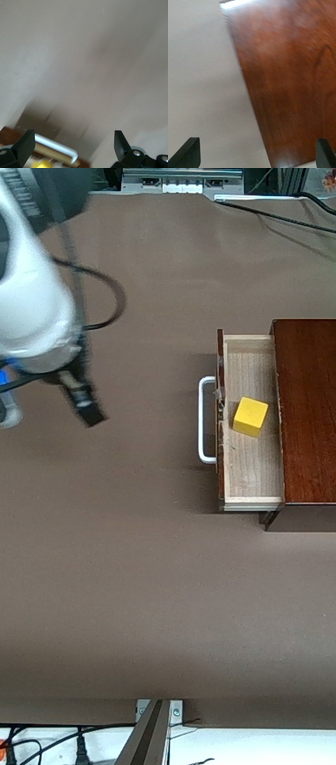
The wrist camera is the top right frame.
What's the straight-line gap from fingertip to the box near (310, 66)?
21.7cm
